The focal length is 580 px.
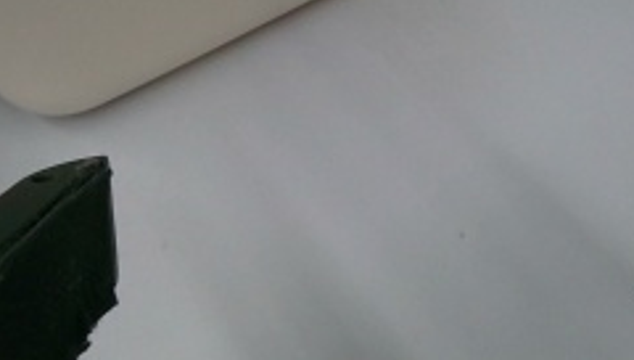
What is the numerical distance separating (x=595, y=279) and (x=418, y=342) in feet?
0.203

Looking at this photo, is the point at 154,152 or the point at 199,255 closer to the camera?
the point at 199,255

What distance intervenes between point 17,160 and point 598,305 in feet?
0.726

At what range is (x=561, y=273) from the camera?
0.625 ft

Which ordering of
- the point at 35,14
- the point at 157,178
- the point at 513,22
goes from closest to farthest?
the point at 35,14 → the point at 157,178 → the point at 513,22

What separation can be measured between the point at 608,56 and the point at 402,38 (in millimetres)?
88

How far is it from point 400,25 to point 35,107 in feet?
0.524

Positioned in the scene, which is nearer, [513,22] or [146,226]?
[146,226]

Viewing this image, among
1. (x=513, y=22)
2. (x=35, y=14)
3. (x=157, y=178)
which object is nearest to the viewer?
(x=35, y=14)

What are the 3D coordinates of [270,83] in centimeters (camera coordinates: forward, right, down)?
(24.6, -2.0, -4.2)

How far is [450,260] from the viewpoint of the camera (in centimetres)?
19.6

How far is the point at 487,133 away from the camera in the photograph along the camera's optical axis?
0.224 meters

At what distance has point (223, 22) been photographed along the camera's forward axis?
0.237 m

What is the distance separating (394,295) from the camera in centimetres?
19.1

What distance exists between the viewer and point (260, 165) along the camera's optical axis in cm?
22.3

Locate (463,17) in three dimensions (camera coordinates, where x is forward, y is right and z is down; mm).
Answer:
(261, 68, -75)

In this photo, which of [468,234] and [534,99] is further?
[534,99]

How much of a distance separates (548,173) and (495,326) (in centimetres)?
6.3

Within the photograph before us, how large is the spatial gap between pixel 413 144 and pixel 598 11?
116 millimetres

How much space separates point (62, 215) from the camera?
0.214 feet

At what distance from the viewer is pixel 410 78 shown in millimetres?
242

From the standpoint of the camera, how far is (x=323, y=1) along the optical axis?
273 mm

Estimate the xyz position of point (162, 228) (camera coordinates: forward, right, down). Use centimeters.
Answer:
(21.1, -5.6, 1.7)
